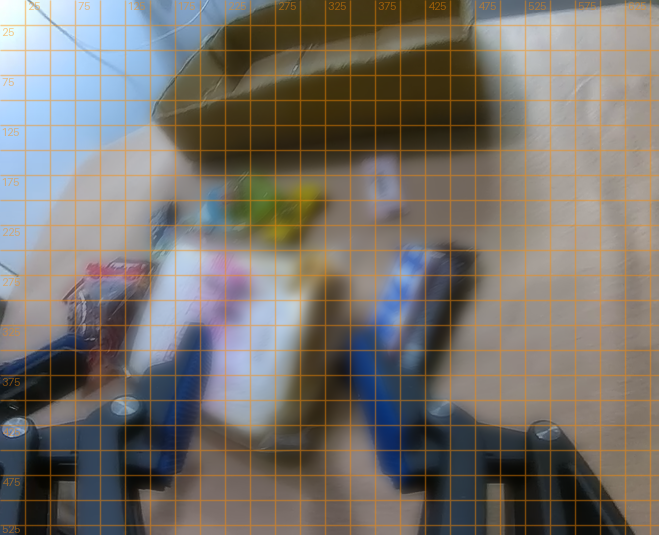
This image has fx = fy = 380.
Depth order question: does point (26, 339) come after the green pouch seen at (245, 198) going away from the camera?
yes
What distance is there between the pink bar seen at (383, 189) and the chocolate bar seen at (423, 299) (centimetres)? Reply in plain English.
As the crow flies, the pink bar seen at (383, 189) to the chocolate bar seen at (423, 299) is 8.9 centimeters.
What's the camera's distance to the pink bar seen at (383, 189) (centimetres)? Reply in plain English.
Seen from the camera, the pink bar seen at (383, 189) lies at a depth of 22.5 centimeters.
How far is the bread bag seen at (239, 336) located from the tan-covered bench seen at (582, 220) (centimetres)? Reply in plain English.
The bread bag seen at (239, 336) and the tan-covered bench seen at (582, 220) are 18.4 centimeters apart.
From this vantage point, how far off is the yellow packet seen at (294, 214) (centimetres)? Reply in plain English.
The distance between the lens and the yellow packet seen at (294, 214) is 23.4 centimeters.
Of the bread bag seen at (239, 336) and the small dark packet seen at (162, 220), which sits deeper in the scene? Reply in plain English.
Out of the bread bag seen at (239, 336) and the small dark packet seen at (162, 220), the one further from the camera is the small dark packet.
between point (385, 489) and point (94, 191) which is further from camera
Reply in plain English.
Between point (94, 191) and point (385, 489), the one that lies farther from the camera is point (94, 191).
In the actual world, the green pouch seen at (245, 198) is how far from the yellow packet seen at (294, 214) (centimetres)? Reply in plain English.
The yellow packet seen at (294, 214) lies at a distance from the green pouch seen at (245, 198) of about 4.0 centimeters.
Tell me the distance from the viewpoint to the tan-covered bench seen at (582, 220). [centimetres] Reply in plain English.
In camera coordinates, the tan-covered bench seen at (582, 220) has a depth of 16.8 centimeters.
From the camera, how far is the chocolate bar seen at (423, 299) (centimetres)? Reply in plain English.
The chocolate bar seen at (423, 299) lies at roughly 16.2 centimeters from the camera.
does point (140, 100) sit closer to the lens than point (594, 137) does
no
